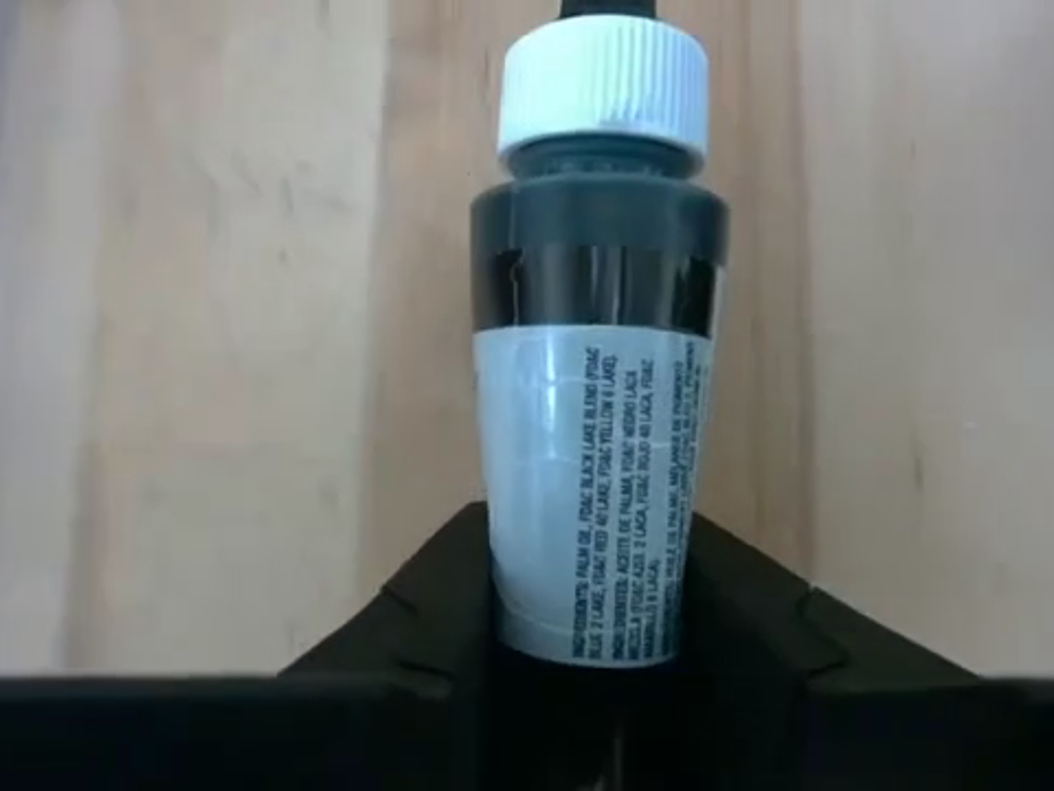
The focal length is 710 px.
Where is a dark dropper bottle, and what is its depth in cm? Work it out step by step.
Position in the image: (600, 231)
Endpoints: (479, 394), (708, 394)
Span in pixels = 708 - 479 = 229 px
Real span: about 2.6 cm
Distance from the camera = focal length * real span / span in pixels = 710 * 2.6 / 229 = 8.1 cm
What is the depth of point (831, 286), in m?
0.13
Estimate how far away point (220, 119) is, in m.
0.12
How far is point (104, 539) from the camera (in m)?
0.11
